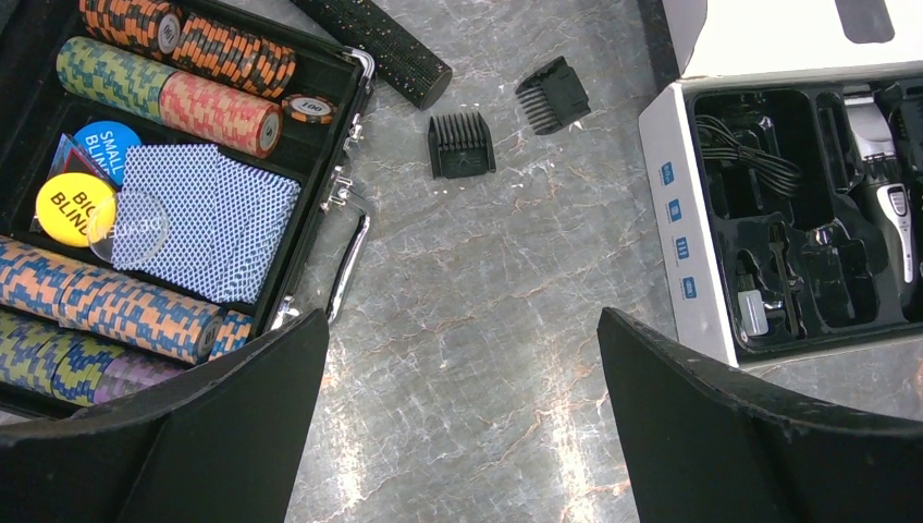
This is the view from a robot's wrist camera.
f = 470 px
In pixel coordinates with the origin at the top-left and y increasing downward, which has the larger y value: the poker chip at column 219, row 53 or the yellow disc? the yellow disc
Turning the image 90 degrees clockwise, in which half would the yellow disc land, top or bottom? top
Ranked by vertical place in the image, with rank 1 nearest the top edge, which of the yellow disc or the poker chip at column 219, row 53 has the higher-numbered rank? the yellow disc
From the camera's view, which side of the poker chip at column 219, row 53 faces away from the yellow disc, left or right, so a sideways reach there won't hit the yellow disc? right
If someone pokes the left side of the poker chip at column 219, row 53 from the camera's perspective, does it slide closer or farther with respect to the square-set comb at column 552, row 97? closer
